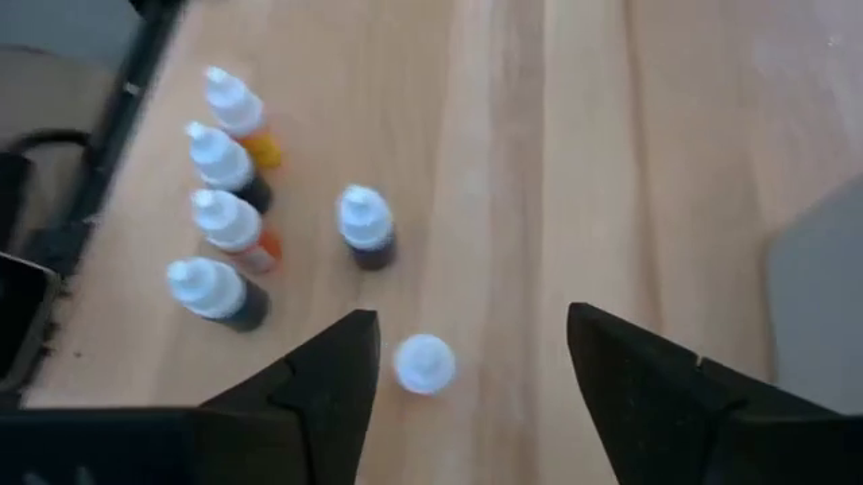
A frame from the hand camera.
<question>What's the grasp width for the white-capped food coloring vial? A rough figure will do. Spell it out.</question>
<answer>two centimetres</answer>
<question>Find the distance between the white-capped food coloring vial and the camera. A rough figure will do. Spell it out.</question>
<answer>twelve centimetres</answer>
